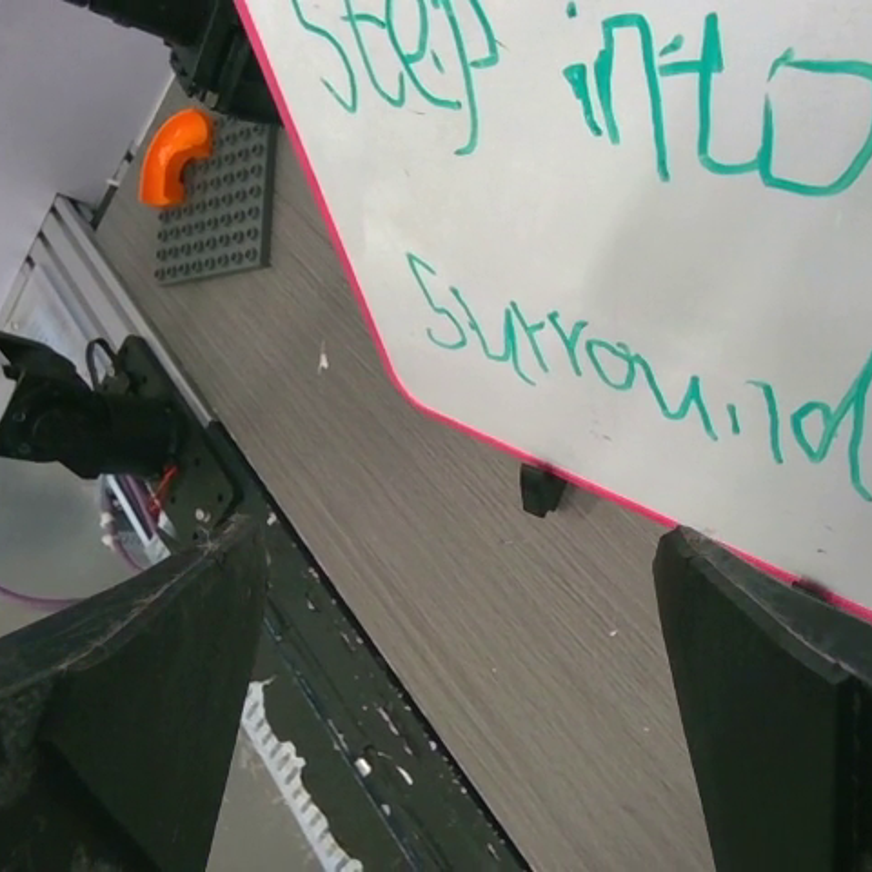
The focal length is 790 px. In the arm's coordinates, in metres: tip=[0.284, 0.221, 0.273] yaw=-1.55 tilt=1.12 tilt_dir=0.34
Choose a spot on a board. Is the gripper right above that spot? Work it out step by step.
Board: pixel (803, 255)
Where the gripper would land: (772, 552)
Error right in the picture ≈ 0.048 m
Error up in the picture ≈ 0.082 m
Picture right, in the arm's axes = (cos(yaw), sin(yaw)) = (cos(-1.55), sin(-1.55)) = (0.021, -1.000)
Picture up, in the arm's axes = (-sin(yaw), cos(yaw)) = (1.000, 0.021)
Move = error right × picture right + error up × picture up = 0.048 × (0.021, -1.000) + 0.082 × (1.000, 0.021) = (0.083, -0.046) m
Target = tip + move = (0.284, 0.221) + (0.083, -0.046) = (0.367, 0.175) m
Distance to move = √(0.083² + (-0.046)²) = 0.095 m
Lined up (within 0.02 m)? 0.095 ≥ 0.02, so no
